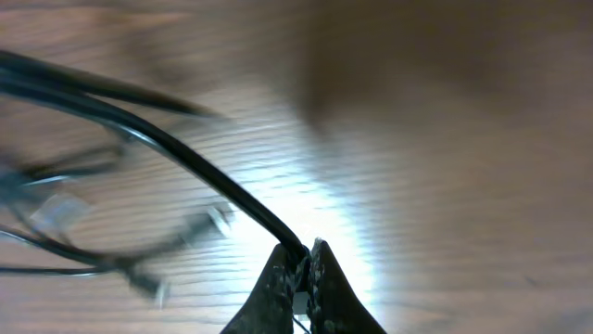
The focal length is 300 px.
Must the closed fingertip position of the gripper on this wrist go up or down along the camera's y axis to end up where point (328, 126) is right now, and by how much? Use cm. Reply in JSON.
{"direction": "up", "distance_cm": 5.4}

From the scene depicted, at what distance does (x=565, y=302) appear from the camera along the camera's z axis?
0.529 ft

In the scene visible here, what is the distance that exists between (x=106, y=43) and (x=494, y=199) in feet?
0.678

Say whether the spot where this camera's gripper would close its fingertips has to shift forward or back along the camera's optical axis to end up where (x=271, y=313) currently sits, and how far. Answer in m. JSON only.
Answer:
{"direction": "back", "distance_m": 0.032}

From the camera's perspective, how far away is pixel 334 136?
5.83 inches

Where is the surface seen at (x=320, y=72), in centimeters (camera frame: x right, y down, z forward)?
(1.2, -4.3, 14.0)

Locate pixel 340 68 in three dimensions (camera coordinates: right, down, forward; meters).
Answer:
(0.022, -0.045, 0.139)

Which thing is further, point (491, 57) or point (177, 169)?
point (177, 169)

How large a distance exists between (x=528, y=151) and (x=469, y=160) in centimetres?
2.7

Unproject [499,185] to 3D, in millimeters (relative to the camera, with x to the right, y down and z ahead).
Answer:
(101, 10, 147)

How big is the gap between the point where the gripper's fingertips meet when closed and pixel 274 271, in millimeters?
16

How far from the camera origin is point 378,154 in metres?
0.148

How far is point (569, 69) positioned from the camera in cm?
13.0

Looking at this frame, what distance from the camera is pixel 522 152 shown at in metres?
0.142

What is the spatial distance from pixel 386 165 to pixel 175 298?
14.9 cm

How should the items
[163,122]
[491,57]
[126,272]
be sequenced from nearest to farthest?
[491,57], [163,122], [126,272]

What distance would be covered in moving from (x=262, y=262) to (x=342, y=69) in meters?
0.112

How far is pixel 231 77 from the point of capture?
145 mm

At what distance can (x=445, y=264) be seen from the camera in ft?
0.530

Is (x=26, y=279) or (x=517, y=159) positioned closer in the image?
(x=517, y=159)

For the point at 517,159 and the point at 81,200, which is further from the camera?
the point at 81,200

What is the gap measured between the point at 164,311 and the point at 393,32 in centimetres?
20.4

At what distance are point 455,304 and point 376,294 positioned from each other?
44mm

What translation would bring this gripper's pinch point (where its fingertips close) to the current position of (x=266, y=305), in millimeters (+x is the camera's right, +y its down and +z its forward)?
(-6, -5, -30)

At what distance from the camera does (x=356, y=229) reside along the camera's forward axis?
0.161 meters

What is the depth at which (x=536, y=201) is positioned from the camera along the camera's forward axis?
14.7cm

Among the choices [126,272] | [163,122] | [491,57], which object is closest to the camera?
[491,57]
